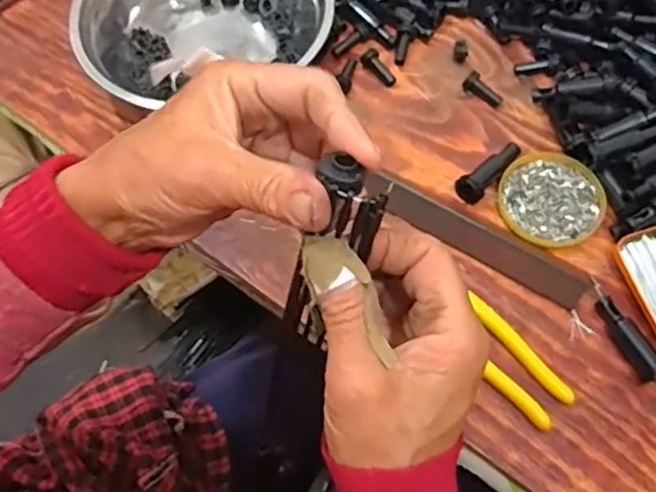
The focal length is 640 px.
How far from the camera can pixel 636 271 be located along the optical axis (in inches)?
19.69

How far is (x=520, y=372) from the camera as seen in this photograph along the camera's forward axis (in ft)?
1.529

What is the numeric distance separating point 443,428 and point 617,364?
0.274 m

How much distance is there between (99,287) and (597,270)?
0.378 metres

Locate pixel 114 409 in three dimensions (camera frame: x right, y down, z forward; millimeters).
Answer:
(-173, 132, 522)

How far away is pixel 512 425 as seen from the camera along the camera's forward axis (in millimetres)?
459

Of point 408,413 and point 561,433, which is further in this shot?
point 561,433

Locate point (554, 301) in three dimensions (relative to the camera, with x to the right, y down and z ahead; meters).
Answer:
(0.174, 0.043, 0.495)

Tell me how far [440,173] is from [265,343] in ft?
0.763

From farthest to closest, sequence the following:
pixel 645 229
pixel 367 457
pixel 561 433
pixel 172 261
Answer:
1. pixel 172 261
2. pixel 645 229
3. pixel 561 433
4. pixel 367 457

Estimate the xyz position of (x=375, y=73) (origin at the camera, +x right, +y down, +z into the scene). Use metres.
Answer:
(0.044, -0.160, 0.595)

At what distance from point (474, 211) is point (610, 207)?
4.30 inches

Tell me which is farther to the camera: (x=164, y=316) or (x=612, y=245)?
(x=164, y=316)

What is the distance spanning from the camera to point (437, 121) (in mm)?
574

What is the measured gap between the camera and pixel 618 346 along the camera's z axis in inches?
18.85

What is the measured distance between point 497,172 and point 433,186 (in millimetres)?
53

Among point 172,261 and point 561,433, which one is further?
point 172,261

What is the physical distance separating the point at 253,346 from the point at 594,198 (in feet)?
1.104

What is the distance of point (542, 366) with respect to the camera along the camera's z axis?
460mm

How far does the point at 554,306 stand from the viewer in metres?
0.492

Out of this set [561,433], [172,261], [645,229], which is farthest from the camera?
[172,261]

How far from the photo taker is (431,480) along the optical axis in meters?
0.256

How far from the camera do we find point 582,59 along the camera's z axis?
58.1 centimetres
